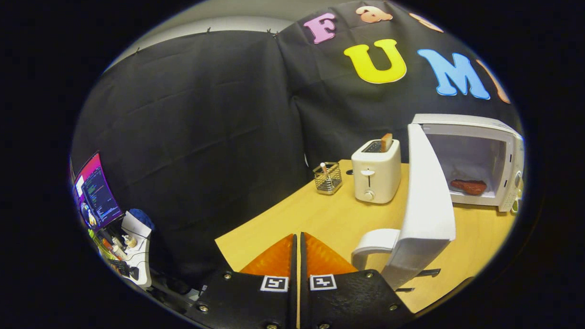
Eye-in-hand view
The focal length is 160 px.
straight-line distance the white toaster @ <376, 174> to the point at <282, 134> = 646 millimetres
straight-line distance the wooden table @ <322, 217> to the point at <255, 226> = 214 millimetres
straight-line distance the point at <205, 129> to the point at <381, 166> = 734 millimetres
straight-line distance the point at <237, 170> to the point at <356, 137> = 652 millimetres
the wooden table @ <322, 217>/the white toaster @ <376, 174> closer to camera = the white toaster
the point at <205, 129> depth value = 648 millimetres
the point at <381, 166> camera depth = 339 millimetres
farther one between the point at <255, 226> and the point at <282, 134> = the point at <282, 134>
